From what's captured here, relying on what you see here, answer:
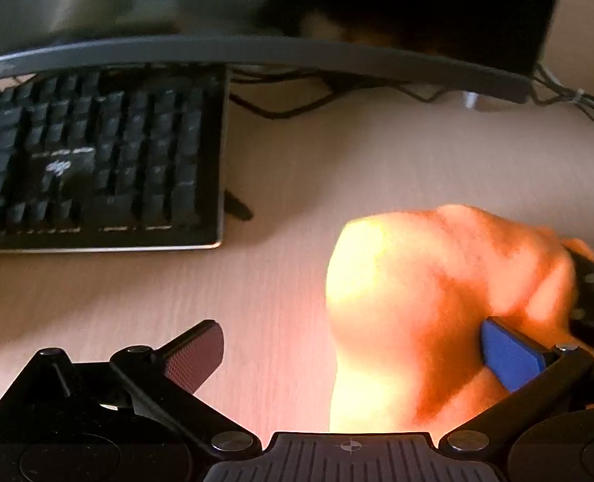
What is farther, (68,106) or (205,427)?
(68,106)

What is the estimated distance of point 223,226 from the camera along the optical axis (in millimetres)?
254

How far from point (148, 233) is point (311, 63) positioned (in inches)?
5.33

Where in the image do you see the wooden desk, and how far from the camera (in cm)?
[295,174], 28.6 cm

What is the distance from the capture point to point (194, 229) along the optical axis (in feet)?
0.754

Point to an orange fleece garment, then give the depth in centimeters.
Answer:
(435,298), 13.4 centimeters

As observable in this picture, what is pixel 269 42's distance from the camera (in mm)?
205

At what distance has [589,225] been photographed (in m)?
0.269

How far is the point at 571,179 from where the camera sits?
0.305 m

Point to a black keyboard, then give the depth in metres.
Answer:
[75, 164], 0.230 metres

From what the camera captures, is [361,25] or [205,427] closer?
[205,427]

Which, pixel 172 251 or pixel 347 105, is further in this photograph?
pixel 347 105

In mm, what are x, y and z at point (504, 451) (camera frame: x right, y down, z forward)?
(35, 38, 56)

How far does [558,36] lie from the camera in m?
0.353

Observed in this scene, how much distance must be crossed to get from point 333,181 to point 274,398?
6.22 inches

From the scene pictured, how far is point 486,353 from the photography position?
0.129 meters

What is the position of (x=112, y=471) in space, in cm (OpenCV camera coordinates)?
(-3.1, 3.7, 5.2)

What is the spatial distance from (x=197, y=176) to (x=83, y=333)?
11.4 cm

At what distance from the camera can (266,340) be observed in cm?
20.8

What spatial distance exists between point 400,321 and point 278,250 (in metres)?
0.123
